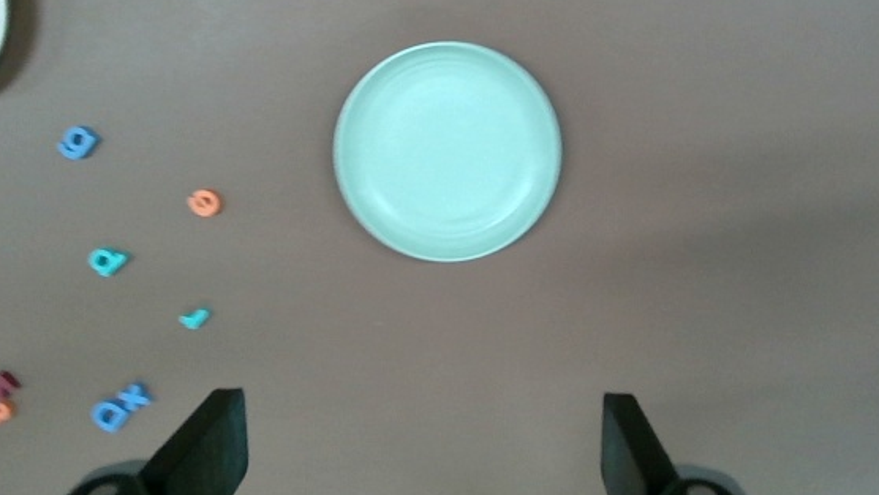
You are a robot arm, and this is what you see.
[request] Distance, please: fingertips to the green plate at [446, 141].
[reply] Approx. 41.1 cm.
